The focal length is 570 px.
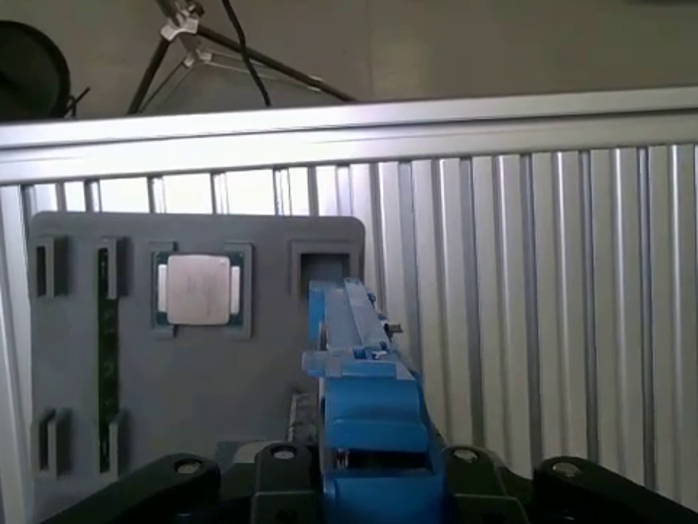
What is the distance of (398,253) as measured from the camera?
0.37m

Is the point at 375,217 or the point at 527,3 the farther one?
the point at 527,3

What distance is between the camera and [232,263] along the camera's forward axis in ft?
1.13

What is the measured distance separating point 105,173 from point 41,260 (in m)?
0.07

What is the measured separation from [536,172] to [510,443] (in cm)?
18.3

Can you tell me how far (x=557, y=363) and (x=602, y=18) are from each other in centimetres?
108.0

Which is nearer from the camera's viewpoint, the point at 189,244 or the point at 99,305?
the point at 99,305

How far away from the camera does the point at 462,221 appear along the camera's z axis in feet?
1.23

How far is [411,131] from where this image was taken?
36.5 cm

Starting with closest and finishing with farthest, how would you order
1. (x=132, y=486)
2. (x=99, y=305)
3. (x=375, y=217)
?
1. (x=132, y=486)
2. (x=99, y=305)
3. (x=375, y=217)

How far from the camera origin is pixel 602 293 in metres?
0.39

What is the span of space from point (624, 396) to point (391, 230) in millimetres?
199

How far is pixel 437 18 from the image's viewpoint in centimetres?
116.5

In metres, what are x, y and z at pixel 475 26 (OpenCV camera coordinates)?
(0.262, -0.491, 1.178)

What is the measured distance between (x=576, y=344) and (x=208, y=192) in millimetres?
264

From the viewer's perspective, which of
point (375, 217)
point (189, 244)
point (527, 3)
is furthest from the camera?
point (527, 3)

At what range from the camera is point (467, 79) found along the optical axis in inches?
46.70

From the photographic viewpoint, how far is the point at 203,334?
35.1cm

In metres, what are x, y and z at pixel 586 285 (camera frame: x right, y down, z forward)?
(0.160, 0.015, 0.396)

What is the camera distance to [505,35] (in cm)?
118.8

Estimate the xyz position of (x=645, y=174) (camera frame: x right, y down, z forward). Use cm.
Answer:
(19.8, -5.9, 39.1)

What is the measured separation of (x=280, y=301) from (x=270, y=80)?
0.84m

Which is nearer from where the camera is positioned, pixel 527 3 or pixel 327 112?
pixel 327 112
